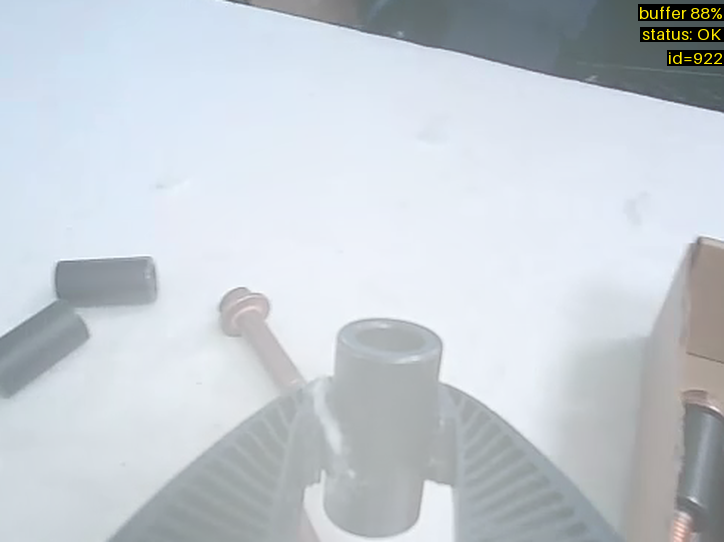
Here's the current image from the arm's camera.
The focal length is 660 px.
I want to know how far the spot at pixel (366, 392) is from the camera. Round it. 12 cm.
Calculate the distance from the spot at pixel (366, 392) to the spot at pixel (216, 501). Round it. 3 cm.
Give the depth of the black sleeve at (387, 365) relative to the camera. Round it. 11 cm.
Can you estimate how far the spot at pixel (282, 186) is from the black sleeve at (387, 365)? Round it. 22 cm.
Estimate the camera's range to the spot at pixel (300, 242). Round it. 29 cm.
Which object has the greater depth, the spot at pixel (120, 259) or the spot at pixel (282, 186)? The spot at pixel (282, 186).
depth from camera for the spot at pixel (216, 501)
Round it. 10 cm.
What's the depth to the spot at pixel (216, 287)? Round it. 27 cm.
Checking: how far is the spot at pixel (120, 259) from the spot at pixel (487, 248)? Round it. 15 cm.
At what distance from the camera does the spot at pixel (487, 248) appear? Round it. 30 cm.
